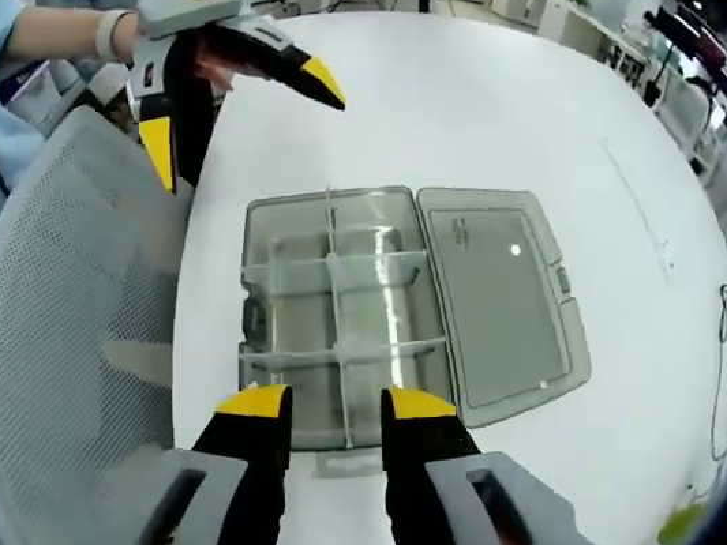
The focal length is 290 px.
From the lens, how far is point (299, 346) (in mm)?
193

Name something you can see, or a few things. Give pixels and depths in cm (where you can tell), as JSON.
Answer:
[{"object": "mesh chair", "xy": [78, 334]}, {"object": "box", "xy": [296, 314], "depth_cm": 20.2}]

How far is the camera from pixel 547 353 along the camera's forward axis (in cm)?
17.1

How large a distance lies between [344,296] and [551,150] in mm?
315

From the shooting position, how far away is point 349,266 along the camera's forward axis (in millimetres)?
173

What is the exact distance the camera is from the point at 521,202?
213 mm

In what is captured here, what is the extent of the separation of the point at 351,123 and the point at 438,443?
0.997 feet

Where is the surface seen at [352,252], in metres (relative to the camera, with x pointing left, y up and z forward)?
(0.008, 0.015, 0.222)

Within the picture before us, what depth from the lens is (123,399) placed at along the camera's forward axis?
0.559 feet

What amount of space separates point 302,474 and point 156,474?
0.472 feet

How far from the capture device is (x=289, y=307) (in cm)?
20.4

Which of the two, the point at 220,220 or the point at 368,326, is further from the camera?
the point at 220,220

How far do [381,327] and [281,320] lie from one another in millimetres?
71

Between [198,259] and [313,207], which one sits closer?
[313,207]

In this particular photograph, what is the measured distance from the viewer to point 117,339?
0.611 feet

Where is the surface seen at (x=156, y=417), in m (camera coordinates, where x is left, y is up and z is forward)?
(0.190, -0.141, 0.194)

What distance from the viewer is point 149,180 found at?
0.679ft

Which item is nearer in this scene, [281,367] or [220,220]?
[281,367]
